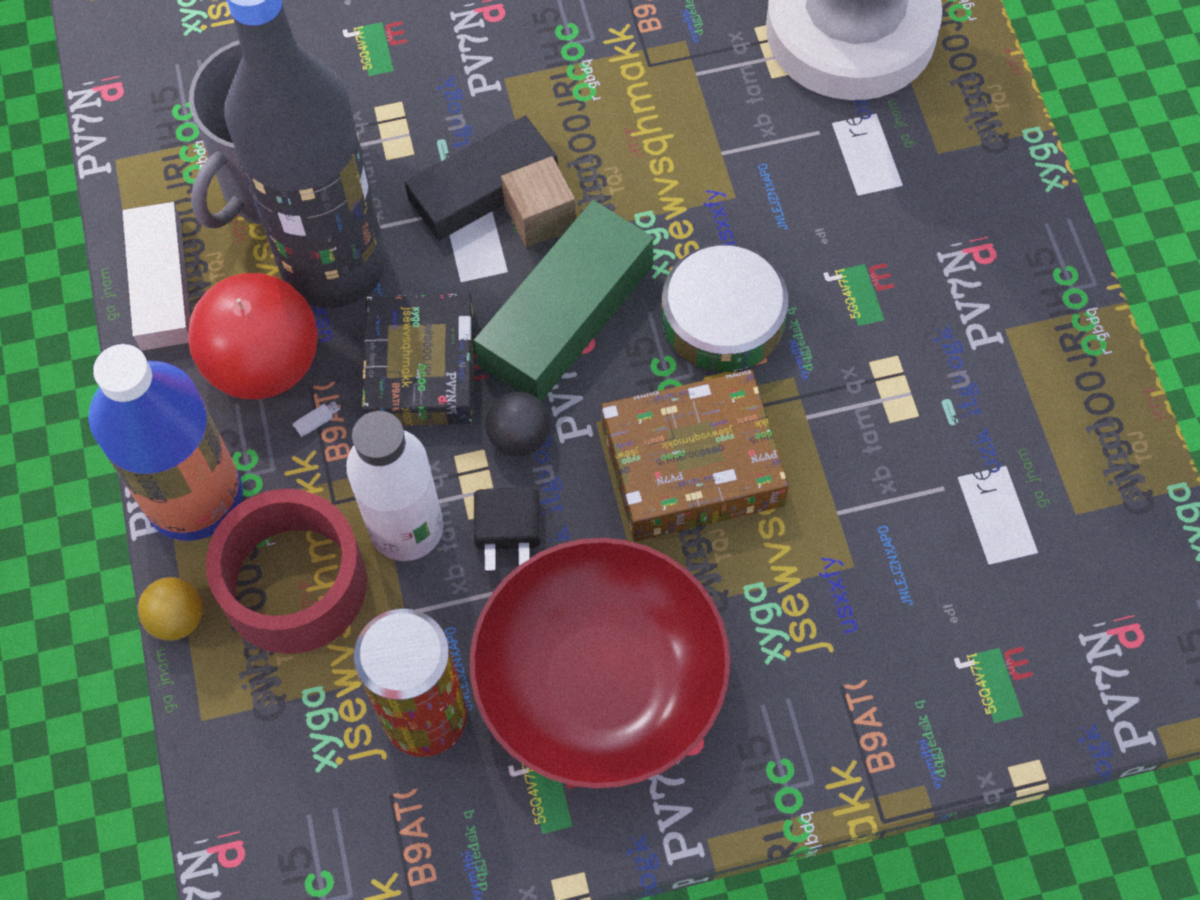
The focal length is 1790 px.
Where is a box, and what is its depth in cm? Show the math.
Position in the image: (694, 455)
Edge pixels: (615, 473), (772, 436)
Span in the image = √((772 − 615)² + (473 − 436)²) = 161 px
True span ≈ 10.5 cm
Depth = focal length × true span ÷ span in the image = 1790 × 10.5 ÷ 161 = 116.7 cm
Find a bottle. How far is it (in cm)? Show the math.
Position in the image: (163, 444)
Edge pixels: (116, 469), (207, 411)
Span in the image = √((207 − 116)² + (469 − 411)²) = 108 px
True span ≈ 6.4 cm
Depth = focal length × true span ÷ span in the image = 1790 × 6.4 ÷ 108 = 106.1 cm
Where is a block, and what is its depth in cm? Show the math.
Position in the image: (157, 276)
Edge pixels: (129, 279), (185, 273)
Span in the image = √((185 − 129)² + (279 − 273)²) = 56 px
True span ≈ 3.8 cm
Depth = focal length × true span ÷ span in the image = 1790 × 3.8 ÷ 56 = 121.5 cm
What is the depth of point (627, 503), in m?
1.150
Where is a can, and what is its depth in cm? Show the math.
Position in the image: (411, 682)
Edge pixels: (370, 699), (454, 666)
Span in the image = √((454 − 370)² + (699 − 666)²) = 90 px
True span ≈ 5.1 cm
Depth = focal length × true span ÷ span in the image = 1790 × 5.1 ÷ 90 = 101.4 cm
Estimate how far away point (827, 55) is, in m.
1.286
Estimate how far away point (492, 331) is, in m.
1.194
